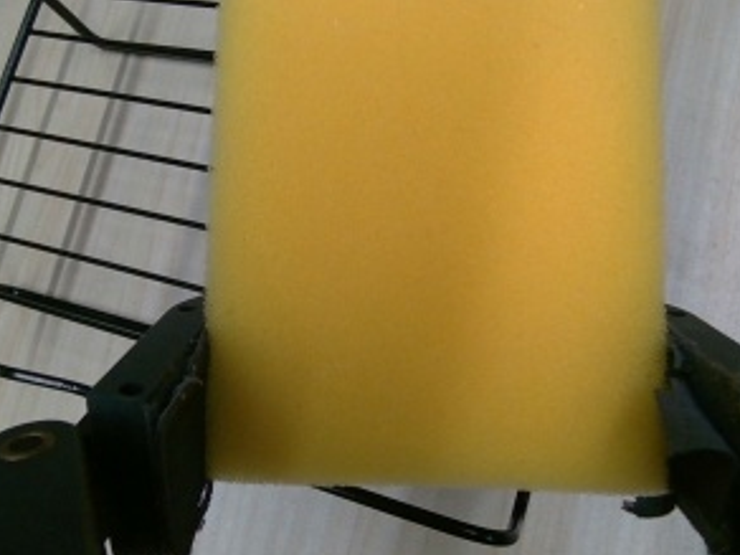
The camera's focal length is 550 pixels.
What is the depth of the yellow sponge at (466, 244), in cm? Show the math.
Real size ≈ 6.8 cm
Opposite edges: (211, 244), (660, 244)
Size in the image = 660 - 211 = 449 px
Distance = focal length * real size / size in the image = 550 * 6.8 / 449 = 8.3 cm
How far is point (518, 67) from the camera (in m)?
0.08
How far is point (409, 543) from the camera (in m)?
0.17
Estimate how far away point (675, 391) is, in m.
0.08
